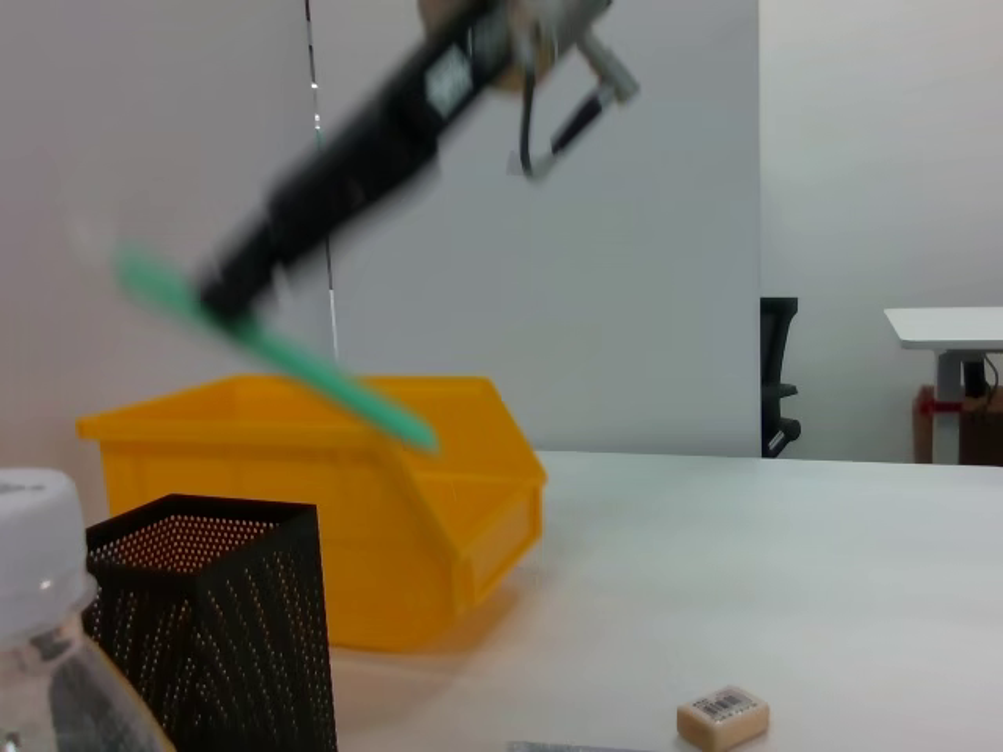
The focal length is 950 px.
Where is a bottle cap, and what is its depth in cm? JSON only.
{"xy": [47, 583], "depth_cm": 14.0}
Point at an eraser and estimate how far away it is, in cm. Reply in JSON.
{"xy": [729, 716], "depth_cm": 38.2}
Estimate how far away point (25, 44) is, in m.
0.585
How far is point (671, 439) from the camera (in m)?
0.887
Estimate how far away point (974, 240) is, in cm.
226.5
